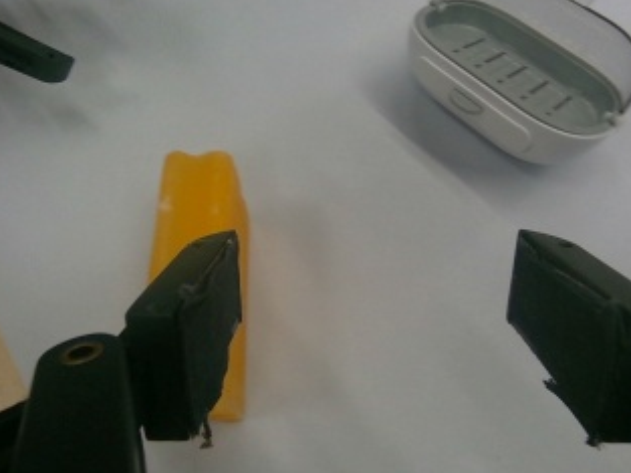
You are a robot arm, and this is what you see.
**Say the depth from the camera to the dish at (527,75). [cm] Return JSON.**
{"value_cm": 25.8}

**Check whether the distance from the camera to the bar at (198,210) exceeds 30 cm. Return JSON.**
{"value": false}

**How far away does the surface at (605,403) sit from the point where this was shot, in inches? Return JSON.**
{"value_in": 2.7}

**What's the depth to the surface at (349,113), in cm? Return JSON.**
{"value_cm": 28.3}

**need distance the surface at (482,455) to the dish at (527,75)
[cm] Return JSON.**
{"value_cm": 21.5}

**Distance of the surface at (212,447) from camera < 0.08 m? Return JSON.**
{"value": false}

